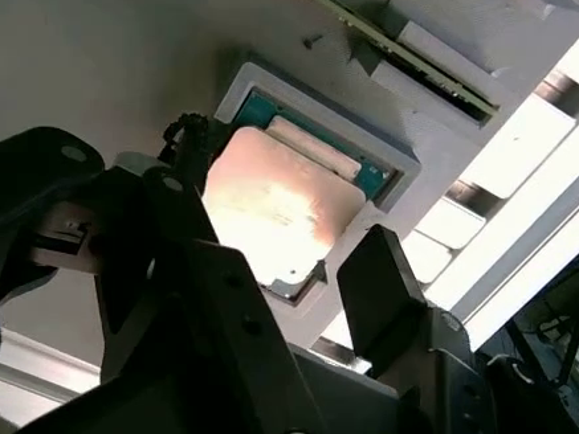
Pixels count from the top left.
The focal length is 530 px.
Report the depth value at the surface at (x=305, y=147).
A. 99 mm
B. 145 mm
B
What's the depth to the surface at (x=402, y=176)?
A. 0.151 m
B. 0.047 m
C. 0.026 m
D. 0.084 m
A
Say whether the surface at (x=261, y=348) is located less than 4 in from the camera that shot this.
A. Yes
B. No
A
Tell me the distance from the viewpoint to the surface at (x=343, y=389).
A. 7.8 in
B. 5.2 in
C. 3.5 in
C
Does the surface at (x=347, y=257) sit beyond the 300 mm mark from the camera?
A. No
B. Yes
A
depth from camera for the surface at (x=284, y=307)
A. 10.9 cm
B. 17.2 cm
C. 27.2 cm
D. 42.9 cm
B
